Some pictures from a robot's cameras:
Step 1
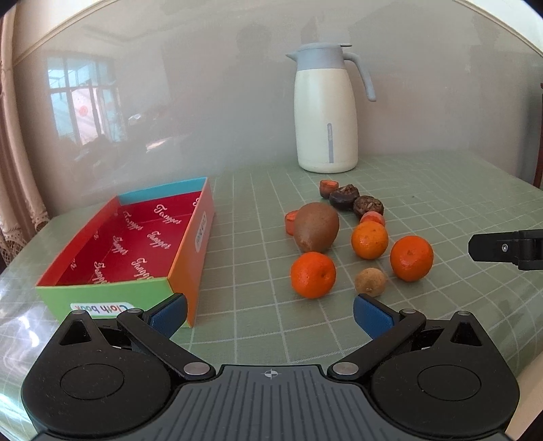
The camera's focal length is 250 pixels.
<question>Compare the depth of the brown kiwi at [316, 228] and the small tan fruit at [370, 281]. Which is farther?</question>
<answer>the brown kiwi</answer>
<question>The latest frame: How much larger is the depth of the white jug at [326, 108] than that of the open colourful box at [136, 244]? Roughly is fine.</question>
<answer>9 cm</answer>
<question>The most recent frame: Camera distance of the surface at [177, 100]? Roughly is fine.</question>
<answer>48 cm</answer>
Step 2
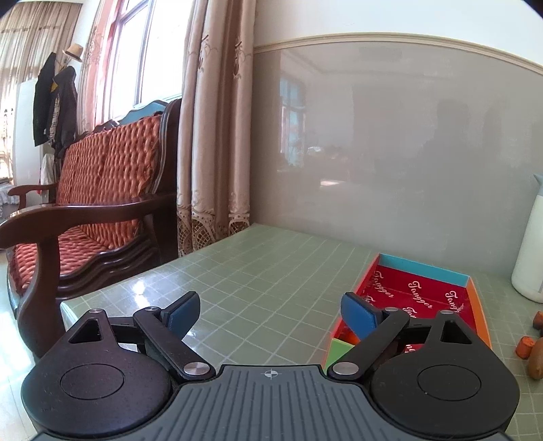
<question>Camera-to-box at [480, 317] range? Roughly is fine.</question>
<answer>21 cm</answer>
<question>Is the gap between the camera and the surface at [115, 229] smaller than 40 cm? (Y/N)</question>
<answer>N</answer>
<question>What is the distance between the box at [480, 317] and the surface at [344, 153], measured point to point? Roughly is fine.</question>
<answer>48 cm</answer>
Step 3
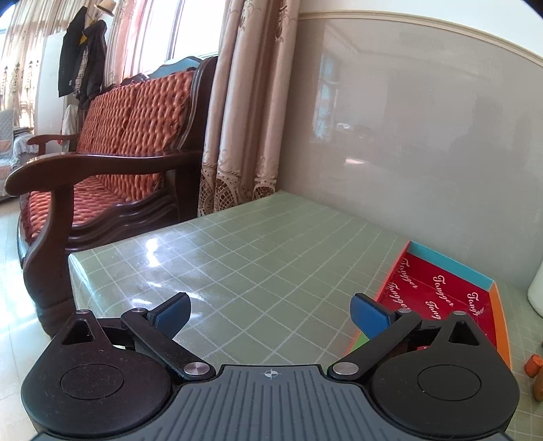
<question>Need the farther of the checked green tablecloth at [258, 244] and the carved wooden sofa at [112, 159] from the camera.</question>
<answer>the carved wooden sofa</answer>
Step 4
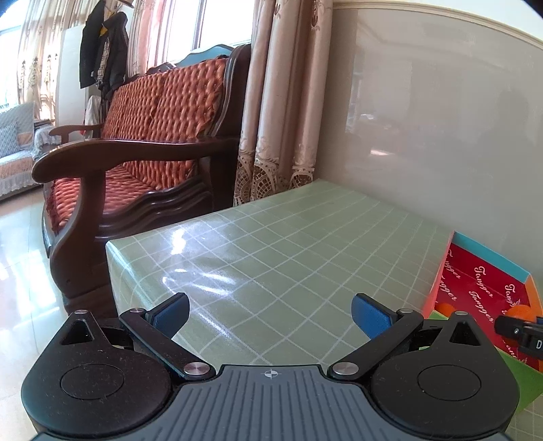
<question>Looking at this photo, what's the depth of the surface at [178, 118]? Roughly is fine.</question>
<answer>79 cm</answer>
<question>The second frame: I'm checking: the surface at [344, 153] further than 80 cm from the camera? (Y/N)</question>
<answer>N</answer>
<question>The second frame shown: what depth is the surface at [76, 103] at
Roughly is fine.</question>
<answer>132 cm</answer>
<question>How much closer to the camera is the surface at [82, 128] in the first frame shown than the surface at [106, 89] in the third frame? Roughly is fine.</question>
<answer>80 cm</answer>
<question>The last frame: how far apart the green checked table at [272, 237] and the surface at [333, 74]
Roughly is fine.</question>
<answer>52 cm</answer>
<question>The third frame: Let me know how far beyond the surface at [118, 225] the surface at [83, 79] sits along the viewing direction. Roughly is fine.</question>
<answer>61 cm</answer>
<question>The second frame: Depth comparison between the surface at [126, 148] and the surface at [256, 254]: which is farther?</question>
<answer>the surface at [126, 148]</answer>
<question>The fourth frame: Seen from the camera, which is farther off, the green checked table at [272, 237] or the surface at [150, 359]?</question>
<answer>the green checked table at [272, 237]</answer>
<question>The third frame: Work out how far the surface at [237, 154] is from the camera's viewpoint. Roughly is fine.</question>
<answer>62 cm</answer>
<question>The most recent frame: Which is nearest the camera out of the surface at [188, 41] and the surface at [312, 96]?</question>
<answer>the surface at [312, 96]</answer>
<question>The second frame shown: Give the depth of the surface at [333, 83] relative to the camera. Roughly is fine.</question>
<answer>54 cm</answer>
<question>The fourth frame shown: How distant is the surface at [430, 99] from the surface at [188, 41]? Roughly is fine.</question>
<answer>130 cm</answer>
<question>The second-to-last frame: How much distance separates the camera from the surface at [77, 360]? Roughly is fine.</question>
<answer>5 cm</answer>
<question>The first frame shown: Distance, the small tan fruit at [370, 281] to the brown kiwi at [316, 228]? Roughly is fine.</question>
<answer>8 cm</answer>
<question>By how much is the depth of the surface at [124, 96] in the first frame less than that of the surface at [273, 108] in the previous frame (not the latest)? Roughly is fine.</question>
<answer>13 cm</answer>
